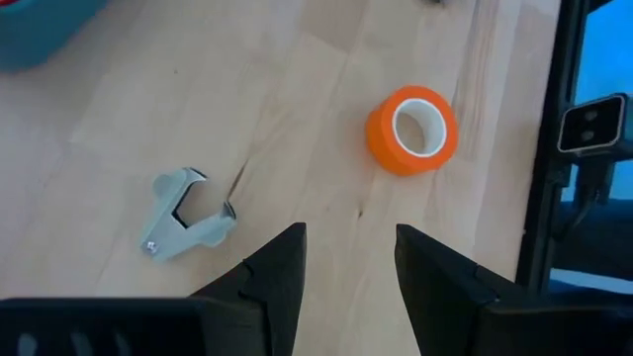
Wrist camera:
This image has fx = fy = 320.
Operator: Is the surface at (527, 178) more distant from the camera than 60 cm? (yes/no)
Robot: No.
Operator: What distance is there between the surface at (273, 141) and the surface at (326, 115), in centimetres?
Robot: 4.4 cm.
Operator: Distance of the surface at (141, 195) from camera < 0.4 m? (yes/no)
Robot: Yes.
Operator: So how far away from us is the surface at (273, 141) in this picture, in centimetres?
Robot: 21.9 cm.
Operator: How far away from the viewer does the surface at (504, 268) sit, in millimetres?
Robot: 255 mm.
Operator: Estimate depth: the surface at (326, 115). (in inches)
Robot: 9.1 in.
